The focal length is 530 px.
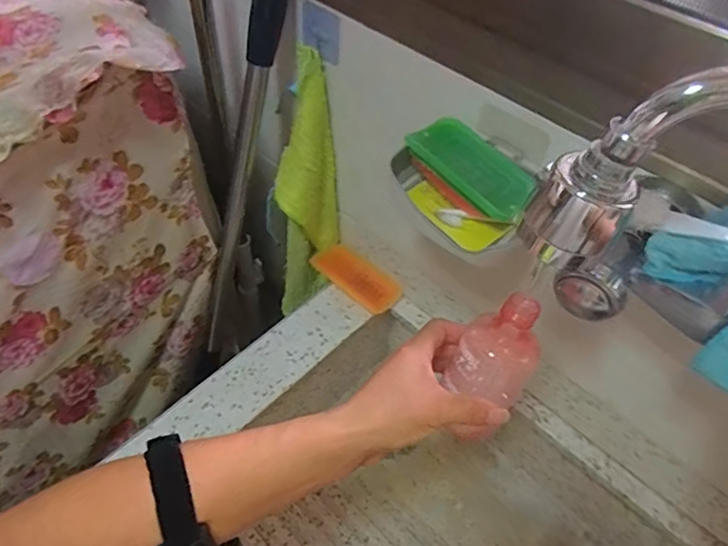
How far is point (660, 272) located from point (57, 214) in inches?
20.38

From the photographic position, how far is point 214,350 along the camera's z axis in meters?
0.816

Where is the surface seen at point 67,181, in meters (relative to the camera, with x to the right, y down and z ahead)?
(-0.282, -0.087, 0.490)

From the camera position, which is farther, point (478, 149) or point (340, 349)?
point (340, 349)

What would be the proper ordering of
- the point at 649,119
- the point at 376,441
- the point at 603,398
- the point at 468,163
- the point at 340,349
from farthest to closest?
the point at 340,349 → the point at 603,398 → the point at 468,163 → the point at 376,441 → the point at 649,119

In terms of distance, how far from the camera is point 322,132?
2.031ft

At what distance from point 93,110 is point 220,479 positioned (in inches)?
13.71

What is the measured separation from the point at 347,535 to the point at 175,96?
562 mm

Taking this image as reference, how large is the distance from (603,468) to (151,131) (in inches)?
23.85

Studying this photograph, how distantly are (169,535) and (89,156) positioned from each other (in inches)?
14.10

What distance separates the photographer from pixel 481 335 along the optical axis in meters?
0.377

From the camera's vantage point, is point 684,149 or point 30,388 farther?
point 30,388

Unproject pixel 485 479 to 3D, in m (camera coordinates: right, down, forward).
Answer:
(0.174, 0.298, 0.767)

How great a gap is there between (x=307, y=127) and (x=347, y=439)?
0.391m

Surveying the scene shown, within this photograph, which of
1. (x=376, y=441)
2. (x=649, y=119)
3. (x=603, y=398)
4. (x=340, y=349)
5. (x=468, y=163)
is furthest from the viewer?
(x=340, y=349)

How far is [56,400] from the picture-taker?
635 mm

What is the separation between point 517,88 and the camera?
34.43 inches

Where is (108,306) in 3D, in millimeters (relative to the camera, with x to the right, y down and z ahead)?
(-306, 40, 619)

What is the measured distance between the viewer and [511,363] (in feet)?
1.225

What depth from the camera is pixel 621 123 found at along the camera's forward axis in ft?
0.833

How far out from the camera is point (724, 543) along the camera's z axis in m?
0.558

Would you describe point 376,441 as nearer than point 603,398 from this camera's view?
Yes

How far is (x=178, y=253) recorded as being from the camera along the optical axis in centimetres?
66.0
